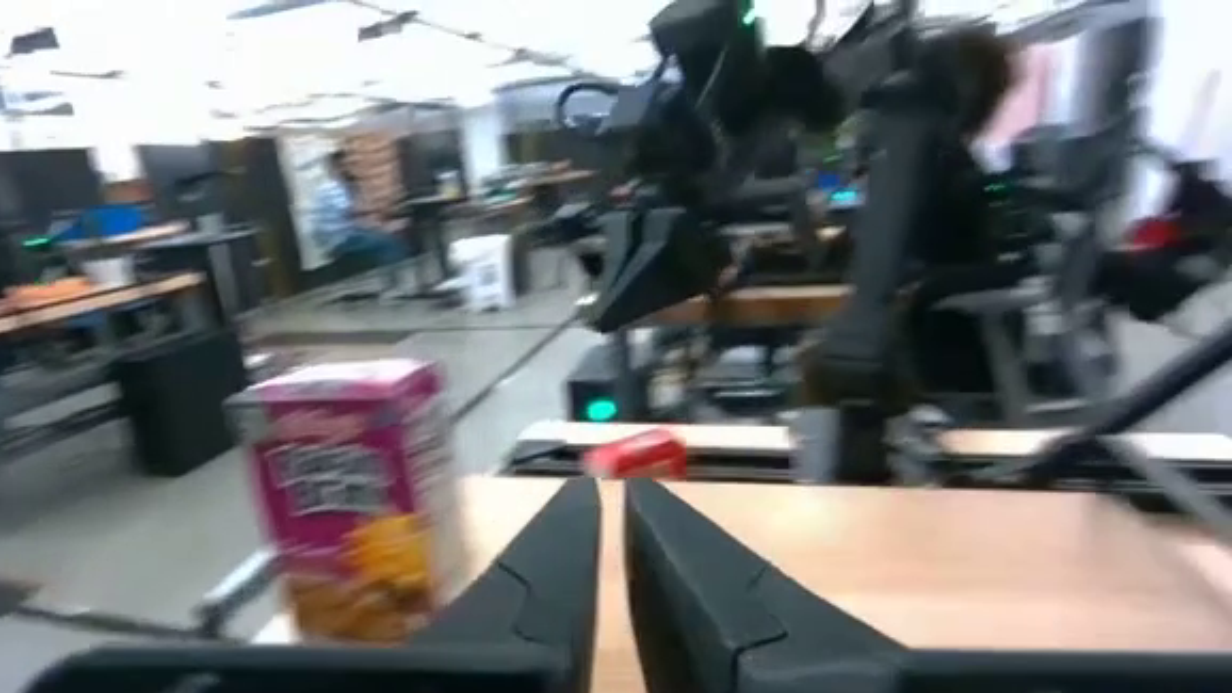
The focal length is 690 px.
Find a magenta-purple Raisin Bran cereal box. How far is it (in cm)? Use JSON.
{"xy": [344, 425], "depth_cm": 25.8}
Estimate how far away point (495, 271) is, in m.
5.184
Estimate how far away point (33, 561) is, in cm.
248.5
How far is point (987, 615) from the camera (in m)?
0.283
